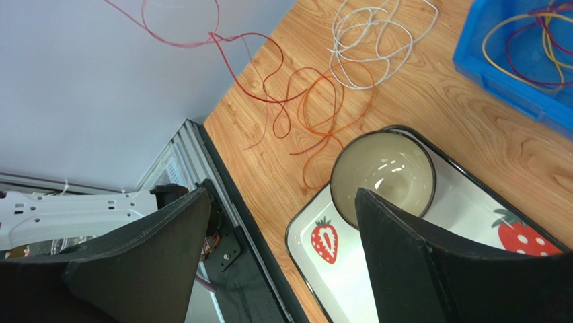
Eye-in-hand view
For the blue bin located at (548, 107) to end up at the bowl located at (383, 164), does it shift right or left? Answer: left
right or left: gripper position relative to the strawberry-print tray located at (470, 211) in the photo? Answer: left
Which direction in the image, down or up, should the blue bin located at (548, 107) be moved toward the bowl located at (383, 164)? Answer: down
